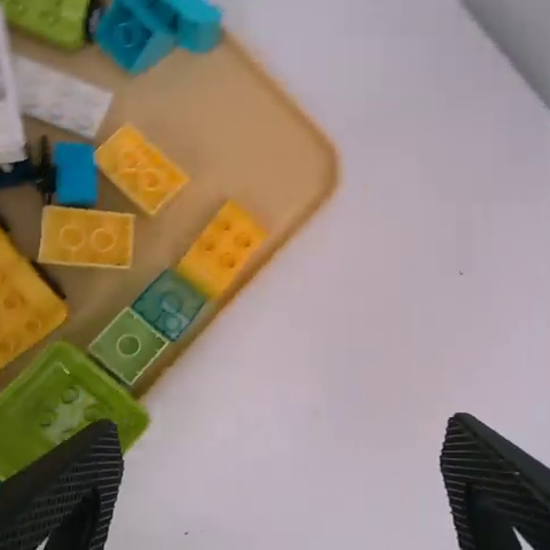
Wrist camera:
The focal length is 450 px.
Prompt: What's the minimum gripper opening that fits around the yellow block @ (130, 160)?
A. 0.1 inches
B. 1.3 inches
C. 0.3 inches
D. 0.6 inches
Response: B

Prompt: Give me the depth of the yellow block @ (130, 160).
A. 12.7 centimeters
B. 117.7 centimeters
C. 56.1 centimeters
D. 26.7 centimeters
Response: D

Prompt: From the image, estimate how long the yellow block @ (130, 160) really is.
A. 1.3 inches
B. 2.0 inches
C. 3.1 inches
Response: B

